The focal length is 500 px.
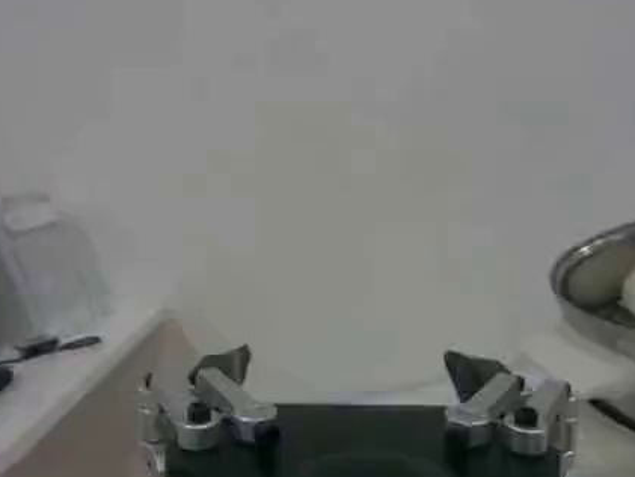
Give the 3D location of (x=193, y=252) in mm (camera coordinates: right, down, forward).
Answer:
(-179, 21, 724)

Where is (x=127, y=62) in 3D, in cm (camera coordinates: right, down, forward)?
(-25.9, -24.0, 67.9)

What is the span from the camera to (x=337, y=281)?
71.2 centimetres

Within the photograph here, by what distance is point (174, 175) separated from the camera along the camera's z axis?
705 millimetres

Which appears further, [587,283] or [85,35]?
[85,35]

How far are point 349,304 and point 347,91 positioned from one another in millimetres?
295

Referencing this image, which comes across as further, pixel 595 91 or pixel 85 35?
pixel 85 35

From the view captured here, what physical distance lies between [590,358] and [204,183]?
53.1 centimetres

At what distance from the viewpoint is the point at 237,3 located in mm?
648

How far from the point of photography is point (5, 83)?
70.3 centimetres

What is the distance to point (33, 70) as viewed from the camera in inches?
27.36

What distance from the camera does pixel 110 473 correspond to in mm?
812

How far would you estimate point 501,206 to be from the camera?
0.67m

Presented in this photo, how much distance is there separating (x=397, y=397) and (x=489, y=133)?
388 mm

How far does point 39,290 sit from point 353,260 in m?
0.45

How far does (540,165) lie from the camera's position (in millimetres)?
653

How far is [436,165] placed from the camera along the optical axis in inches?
26.23

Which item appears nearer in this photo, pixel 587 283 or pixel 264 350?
pixel 587 283

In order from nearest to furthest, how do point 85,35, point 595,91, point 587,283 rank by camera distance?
point 587,283
point 595,91
point 85,35

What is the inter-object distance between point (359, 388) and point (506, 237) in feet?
1.00

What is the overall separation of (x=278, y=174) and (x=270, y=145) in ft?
0.13

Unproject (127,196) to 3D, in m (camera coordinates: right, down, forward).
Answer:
(-0.273, -0.060, 0.718)

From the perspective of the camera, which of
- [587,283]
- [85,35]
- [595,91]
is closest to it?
[587,283]
